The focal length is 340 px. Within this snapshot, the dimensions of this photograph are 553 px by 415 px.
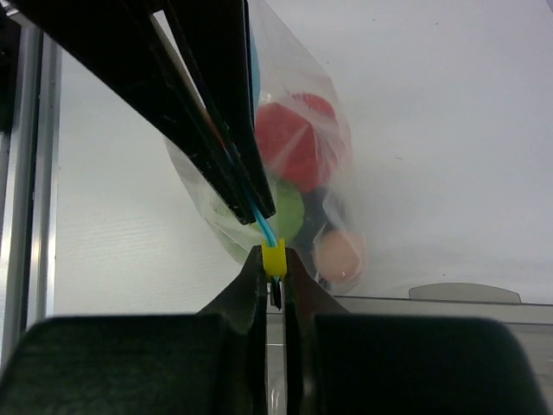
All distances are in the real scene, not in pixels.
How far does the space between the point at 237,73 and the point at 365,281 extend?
1.013 feet

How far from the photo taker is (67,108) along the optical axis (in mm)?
406

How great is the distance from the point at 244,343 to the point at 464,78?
51.4 cm

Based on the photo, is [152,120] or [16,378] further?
[152,120]

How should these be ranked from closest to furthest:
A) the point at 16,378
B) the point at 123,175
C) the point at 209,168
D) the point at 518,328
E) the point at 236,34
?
the point at 16,378 < the point at 236,34 < the point at 209,168 < the point at 518,328 < the point at 123,175

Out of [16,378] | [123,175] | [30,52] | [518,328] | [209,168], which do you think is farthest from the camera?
[30,52]

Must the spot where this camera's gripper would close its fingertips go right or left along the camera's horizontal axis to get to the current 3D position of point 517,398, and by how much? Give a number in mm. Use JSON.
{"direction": "right", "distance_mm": 22}

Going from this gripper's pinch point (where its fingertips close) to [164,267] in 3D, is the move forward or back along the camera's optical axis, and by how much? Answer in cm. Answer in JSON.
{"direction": "forward", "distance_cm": 19.9}

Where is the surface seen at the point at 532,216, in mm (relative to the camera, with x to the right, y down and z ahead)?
(291, 6, 385)

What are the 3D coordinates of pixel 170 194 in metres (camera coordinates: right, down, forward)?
(-0.121, -0.018, 0.375)

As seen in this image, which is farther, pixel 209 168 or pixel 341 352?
pixel 209 168

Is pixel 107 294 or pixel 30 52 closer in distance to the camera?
pixel 107 294

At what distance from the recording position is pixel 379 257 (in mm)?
362

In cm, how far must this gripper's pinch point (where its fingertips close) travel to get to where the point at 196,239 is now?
22.7

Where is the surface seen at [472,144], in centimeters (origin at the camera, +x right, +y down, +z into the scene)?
(23.7, -8.2, 41.4)

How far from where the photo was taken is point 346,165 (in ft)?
1.30

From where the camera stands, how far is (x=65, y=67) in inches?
16.75

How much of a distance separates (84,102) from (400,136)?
1.276 feet

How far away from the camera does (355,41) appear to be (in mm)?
461

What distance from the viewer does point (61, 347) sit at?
3.2 centimetres

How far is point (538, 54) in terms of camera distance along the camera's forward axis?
46.7cm

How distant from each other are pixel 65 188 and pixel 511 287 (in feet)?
1.63

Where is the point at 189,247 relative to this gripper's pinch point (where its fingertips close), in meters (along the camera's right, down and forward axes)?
(-0.093, 0.019, 0.206)

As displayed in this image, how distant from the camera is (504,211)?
38.6cm

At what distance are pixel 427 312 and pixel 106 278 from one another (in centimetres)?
30.1

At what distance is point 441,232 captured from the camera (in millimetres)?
375

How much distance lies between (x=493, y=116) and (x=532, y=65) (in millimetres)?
113
